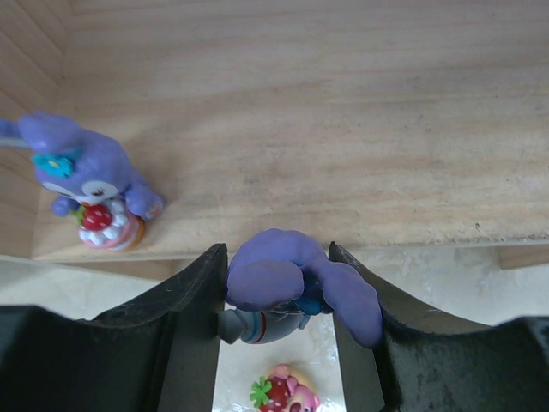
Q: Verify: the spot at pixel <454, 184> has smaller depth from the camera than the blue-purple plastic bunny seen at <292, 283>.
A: no
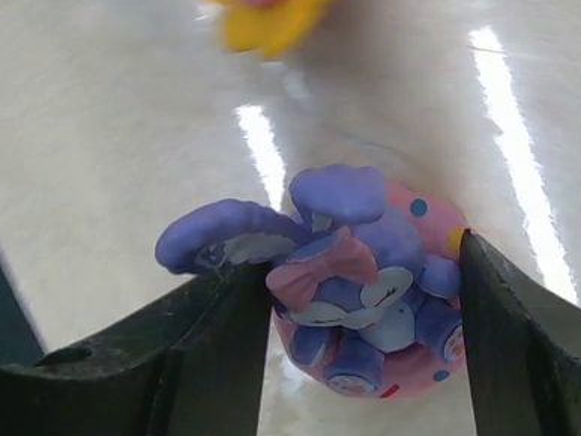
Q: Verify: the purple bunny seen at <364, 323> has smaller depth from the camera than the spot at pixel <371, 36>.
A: yes
